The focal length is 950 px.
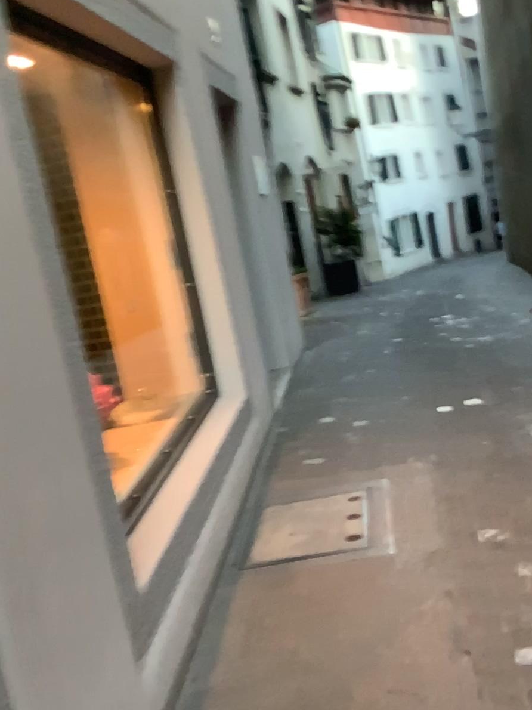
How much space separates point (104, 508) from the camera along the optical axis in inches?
93.0

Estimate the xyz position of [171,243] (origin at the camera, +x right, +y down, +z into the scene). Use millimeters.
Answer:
(-470, -554, 4741)

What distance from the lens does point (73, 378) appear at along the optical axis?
229 centimetres

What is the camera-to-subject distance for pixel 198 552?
323 cm

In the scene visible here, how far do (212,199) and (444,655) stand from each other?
2884 mm

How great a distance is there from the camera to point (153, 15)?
156 inches

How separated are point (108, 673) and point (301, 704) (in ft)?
2.06

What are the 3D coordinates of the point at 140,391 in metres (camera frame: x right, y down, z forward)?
(-0.57, 0.16, 4.31)

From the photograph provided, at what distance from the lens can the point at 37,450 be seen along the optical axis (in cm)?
201

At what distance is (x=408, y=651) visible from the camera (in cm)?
275

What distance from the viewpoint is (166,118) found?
14.9ft

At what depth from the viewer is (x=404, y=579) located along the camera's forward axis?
3.23m

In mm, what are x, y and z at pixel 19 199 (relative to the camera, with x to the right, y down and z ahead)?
(-536, -339, 2081)

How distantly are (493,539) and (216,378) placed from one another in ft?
6.18

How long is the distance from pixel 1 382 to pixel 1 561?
0.35 m

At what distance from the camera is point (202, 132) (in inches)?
192
